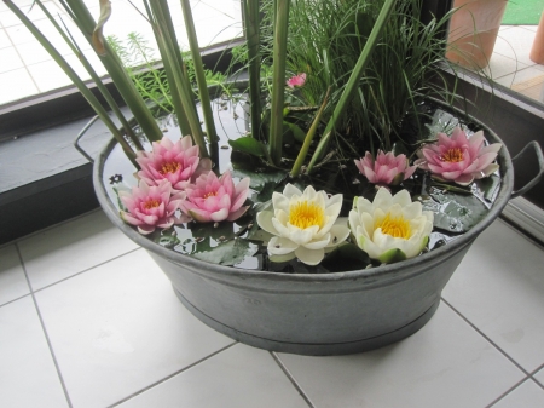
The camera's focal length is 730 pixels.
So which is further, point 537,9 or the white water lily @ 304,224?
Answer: point 537,9
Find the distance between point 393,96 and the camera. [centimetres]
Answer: 117.9 centimeters
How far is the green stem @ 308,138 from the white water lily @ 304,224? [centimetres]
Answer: 14.5 centimeters
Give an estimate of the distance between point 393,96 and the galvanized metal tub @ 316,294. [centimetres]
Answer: 34.9 centimeters
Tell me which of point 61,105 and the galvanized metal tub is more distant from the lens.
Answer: point 61,105
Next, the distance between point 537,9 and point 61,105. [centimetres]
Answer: 110.1 centimeters
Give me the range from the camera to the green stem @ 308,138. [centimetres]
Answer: 111.5 centimeters
